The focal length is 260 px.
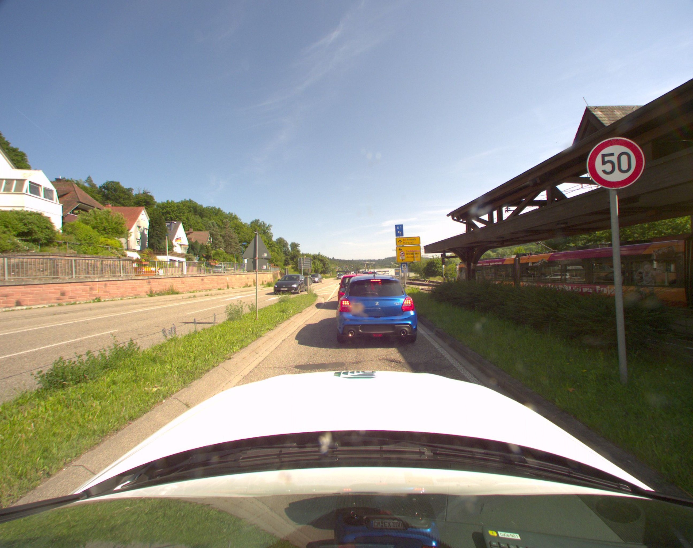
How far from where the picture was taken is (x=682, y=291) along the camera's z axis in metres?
11.2

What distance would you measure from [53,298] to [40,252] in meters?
8.01

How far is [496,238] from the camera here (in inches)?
362

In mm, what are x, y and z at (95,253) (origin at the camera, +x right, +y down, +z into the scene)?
(-21669, -1589, 21937)

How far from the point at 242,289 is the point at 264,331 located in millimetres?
20961

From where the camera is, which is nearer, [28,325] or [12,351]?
[12,351]

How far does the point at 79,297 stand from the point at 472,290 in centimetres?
1869

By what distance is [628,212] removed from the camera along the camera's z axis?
5567 mm

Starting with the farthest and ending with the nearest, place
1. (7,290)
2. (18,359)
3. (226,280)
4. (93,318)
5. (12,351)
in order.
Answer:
(226,280), (7,290), (93,318), (12,351), (18,359)

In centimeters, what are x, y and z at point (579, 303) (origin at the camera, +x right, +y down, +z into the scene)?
(409, 54, 464)

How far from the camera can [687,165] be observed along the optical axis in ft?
11.3

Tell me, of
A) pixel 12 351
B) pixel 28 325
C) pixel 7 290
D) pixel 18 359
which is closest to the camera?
pixel 18 359

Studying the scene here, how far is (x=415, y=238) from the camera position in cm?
1918

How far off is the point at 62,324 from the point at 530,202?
641 inches

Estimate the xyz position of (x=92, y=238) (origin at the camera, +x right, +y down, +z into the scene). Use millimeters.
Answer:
(-21436, -2784, 21479)

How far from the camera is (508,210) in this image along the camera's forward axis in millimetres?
13173

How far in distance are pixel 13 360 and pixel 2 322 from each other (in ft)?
22.7

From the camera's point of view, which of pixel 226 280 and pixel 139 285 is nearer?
pixel 139 285

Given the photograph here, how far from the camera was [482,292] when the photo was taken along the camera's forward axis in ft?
25.7

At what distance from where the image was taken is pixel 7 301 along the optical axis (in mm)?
10955

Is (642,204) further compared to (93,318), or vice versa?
(93,318)

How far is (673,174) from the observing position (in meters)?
3.60

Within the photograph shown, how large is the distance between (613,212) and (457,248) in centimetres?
755
